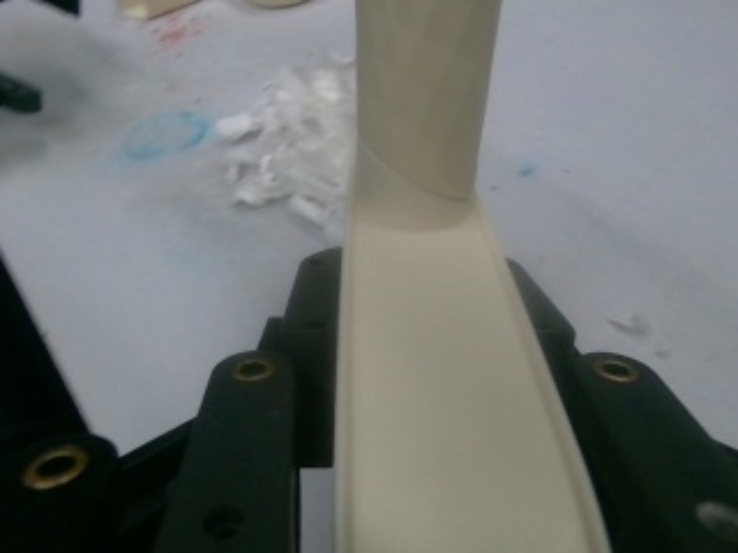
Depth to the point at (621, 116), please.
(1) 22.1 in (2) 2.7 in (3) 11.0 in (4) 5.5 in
3
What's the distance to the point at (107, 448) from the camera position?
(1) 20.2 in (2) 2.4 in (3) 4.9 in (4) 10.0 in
2
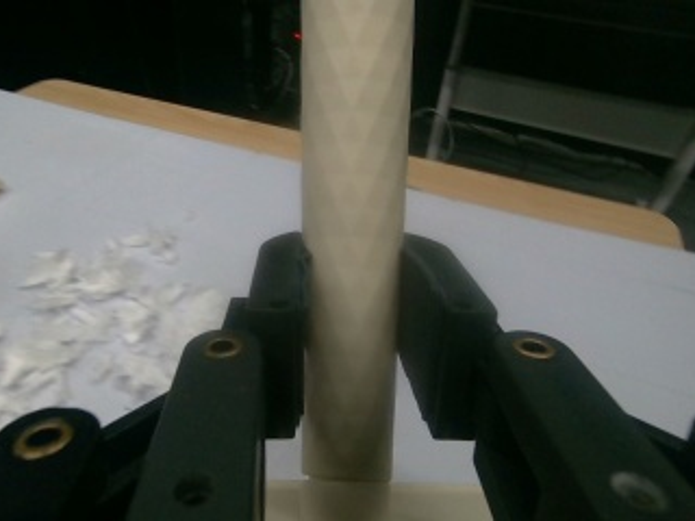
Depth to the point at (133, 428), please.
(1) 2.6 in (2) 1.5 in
1
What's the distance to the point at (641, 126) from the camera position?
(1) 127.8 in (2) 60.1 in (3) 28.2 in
2
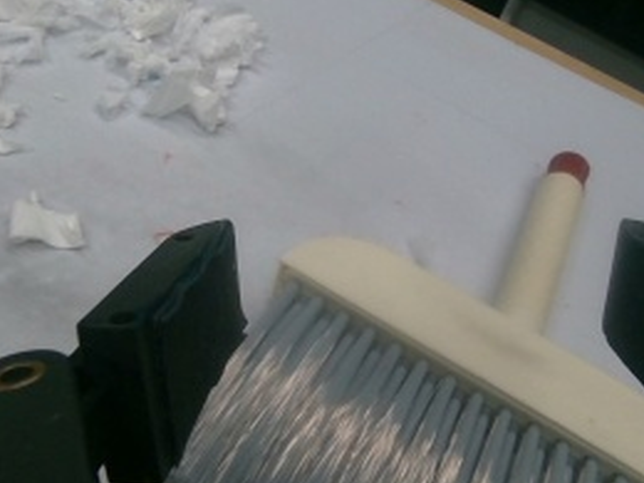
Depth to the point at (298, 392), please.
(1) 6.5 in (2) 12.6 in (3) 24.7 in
1
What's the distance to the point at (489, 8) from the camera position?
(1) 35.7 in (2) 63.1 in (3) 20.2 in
2
